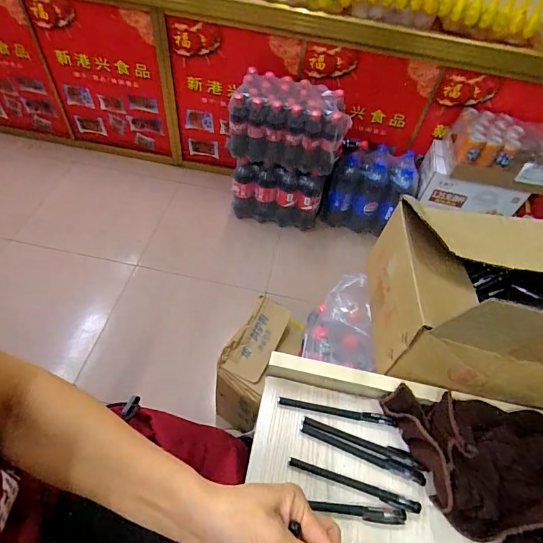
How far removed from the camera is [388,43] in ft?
3.659

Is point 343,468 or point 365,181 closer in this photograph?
point 343,468

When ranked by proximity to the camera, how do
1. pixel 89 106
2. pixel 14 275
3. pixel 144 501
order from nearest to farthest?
pixel 144 501, pixel 14 275, pixel 89 106

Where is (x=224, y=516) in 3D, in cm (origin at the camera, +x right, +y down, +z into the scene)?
(-3.5, 18.1, 27.4)

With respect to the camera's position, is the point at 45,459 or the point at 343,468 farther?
the point at 343,468

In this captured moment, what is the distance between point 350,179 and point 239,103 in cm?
48.5

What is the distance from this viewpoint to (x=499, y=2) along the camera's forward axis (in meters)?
1.005

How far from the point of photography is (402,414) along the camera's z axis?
41.6cm

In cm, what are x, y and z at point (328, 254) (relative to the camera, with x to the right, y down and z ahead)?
(21.2, -6.4, 138.6)

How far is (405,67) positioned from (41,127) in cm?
141.6

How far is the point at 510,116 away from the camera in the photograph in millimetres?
1213

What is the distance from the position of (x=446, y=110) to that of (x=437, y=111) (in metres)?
0.028

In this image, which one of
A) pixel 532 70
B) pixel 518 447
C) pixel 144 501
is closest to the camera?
pixel 144 501

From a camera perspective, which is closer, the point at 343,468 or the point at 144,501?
the point at 144,501

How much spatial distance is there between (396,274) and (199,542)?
353 mm

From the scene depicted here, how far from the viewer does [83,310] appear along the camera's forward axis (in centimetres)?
121.9

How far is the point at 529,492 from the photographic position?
36.5 cm

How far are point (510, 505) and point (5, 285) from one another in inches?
55.66

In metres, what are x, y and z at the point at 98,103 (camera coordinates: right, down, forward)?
(-0.660, -0.641, 1.417)

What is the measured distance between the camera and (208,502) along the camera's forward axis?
280 mm

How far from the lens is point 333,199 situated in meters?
1.427

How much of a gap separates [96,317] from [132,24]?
3.075ft

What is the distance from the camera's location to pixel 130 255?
1.354 meters
